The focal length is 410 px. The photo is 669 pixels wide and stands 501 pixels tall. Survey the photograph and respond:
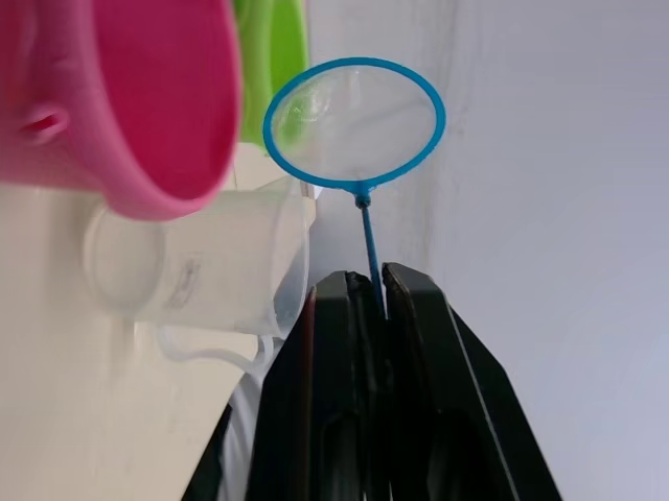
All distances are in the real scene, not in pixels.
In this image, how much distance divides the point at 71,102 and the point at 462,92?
0.63 metres

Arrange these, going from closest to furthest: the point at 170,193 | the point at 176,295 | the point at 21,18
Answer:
the point at 21,18, the point at 170,193, the point at 176,295

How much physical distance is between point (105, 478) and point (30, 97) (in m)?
0.25

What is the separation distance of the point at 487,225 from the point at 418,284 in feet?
2.28

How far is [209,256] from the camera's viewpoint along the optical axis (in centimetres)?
21.7

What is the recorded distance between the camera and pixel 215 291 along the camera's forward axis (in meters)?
0.22

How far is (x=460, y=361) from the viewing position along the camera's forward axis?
63mm

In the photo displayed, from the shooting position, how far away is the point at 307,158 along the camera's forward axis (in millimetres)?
167

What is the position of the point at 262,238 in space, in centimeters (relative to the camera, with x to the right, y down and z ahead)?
(-3.8, -0.5, 21.6)

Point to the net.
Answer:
[355, 119]

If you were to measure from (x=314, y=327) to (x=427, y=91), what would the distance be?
146 millimetres

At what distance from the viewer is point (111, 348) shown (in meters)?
0.25

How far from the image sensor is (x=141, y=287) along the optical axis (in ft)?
0.74

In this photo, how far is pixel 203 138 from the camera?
192mm

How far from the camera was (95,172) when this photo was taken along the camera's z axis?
125 mm

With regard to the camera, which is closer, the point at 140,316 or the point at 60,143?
the point at 60,143

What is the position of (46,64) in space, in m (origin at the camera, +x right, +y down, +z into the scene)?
(-0.074, -0.048, 0.104)

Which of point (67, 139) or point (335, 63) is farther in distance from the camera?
point (335, 63)
